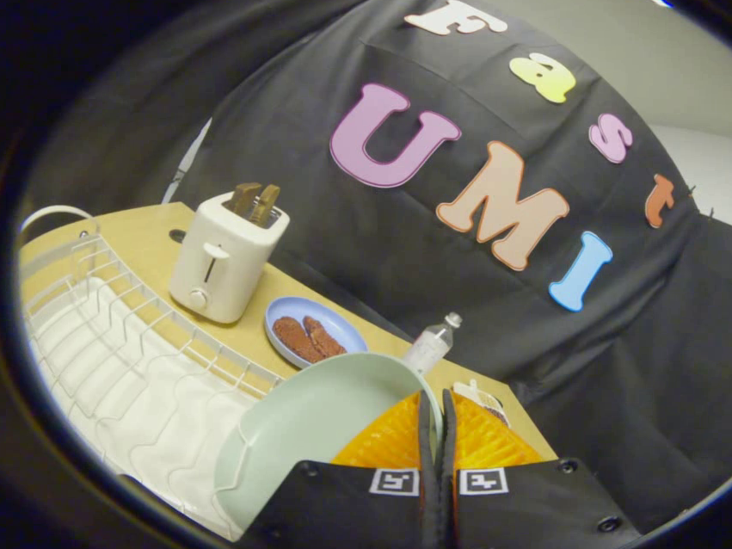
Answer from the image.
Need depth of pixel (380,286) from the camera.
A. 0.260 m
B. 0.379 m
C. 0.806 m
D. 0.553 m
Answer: C.
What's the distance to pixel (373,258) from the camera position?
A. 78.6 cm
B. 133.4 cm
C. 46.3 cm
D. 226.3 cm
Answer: A.
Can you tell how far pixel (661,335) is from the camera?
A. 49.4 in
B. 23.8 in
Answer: B.
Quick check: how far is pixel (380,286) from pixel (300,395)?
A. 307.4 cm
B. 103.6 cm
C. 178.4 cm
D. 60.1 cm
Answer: D.
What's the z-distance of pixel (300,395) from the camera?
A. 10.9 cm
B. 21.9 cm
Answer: B.
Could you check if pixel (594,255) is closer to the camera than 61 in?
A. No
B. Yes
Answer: B.
